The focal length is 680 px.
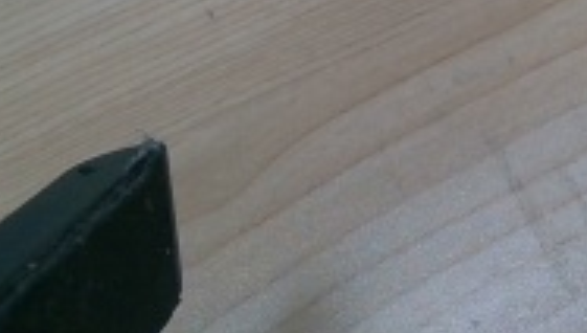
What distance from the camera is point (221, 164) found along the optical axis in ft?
0.470

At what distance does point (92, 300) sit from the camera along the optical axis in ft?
0.259

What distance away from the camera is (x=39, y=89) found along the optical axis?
167 mm

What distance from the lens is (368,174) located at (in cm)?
13.1

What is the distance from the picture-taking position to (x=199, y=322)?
0.131m

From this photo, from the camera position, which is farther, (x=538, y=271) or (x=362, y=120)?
(x=362, y=120)

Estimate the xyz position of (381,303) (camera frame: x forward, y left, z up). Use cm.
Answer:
(12.1, -1.6, -2.4)

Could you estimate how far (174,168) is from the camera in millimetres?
147

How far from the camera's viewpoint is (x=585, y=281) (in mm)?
110

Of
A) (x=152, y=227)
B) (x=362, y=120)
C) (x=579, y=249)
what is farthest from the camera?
(x=362, y=120)

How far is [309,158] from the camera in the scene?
13.7 cm

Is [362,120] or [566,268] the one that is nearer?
[566,268]

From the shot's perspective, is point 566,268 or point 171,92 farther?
point 171,92

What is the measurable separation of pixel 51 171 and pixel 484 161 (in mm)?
92

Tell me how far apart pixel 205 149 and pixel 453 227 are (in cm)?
5.5

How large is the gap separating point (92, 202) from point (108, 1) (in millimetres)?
102

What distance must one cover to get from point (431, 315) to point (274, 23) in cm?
7.3

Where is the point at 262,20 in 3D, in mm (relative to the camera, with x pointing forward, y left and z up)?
(154, 6, 33)

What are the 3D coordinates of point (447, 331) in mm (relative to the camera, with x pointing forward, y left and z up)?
(115, -26, -28)

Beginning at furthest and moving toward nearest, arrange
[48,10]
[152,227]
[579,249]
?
[48,10] → [579,249] → [152,227]

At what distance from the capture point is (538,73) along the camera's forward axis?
0.127m

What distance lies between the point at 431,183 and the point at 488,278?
0.068 feet
